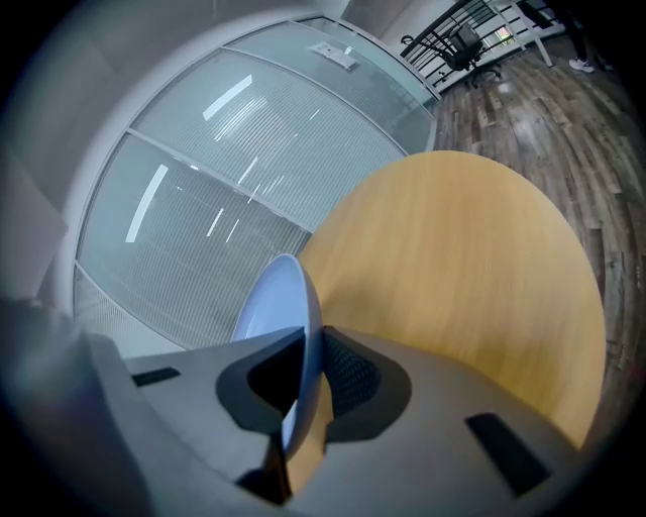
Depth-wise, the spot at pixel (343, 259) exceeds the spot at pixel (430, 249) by 19.7cm.
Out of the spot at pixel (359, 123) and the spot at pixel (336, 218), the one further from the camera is the spot at pixel (359, 123).
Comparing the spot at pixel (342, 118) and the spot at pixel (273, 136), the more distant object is the spot at pixel (342, 118).
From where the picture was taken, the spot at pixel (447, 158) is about 19.4cm away.
